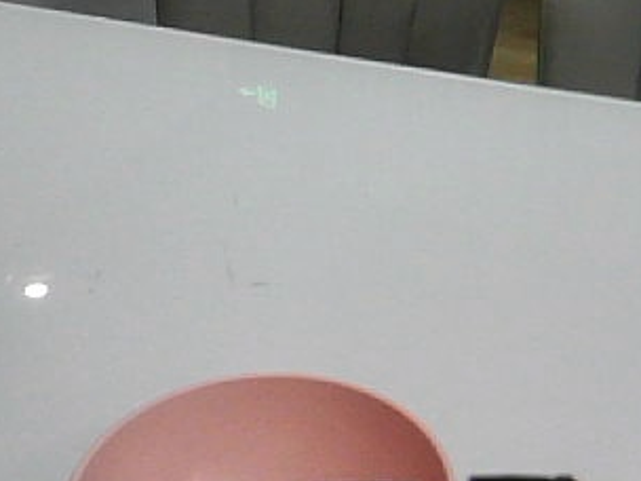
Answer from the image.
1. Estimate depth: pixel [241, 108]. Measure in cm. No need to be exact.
Depth: 83 centimeters.
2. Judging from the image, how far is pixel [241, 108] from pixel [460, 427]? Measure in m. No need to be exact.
0.42 meters or so.
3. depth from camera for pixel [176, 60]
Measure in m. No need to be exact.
0.92 meters, roughly.
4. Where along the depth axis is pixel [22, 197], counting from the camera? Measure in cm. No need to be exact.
69 centimeters from the camera.
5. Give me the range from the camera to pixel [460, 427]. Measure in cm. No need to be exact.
It's 48 centimeters away.
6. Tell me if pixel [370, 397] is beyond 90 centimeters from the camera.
No
